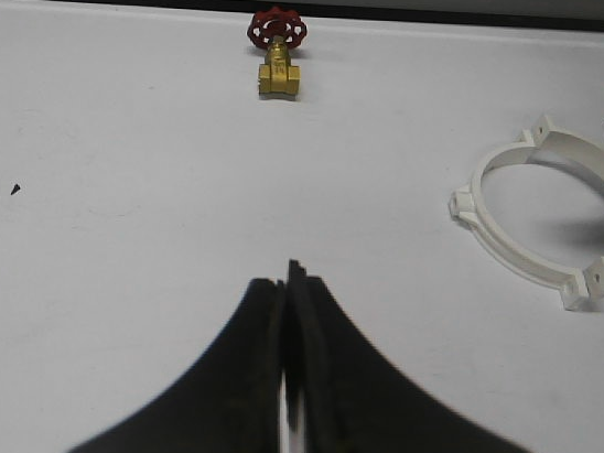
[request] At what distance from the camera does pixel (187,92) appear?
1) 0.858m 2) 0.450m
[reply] 2) 0.450m
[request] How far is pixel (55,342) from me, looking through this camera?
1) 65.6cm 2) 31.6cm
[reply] 2) 31.6cm
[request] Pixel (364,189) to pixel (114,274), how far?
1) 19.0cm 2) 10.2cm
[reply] 1) 19.0cm
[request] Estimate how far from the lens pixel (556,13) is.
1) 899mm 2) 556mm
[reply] 2) 556mm
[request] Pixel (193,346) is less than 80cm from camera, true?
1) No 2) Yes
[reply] 2) Yes
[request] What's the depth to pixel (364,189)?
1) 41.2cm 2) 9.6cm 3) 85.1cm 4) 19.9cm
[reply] 1) 41.2cm
